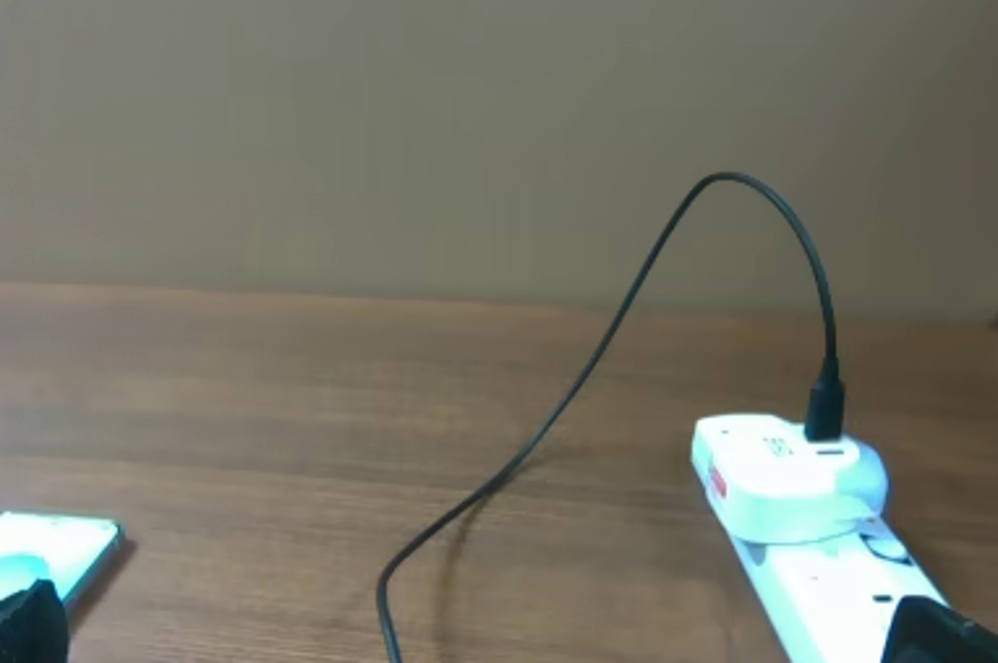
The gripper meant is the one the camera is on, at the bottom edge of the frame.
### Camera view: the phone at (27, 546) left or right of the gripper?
left

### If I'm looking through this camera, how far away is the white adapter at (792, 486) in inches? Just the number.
13.6

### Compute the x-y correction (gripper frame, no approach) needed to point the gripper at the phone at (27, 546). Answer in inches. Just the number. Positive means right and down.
(-7.9, +6.9)

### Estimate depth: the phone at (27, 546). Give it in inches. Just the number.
14.8

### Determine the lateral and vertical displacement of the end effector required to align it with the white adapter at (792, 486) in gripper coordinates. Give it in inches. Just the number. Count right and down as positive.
(+5.1, +5.3)

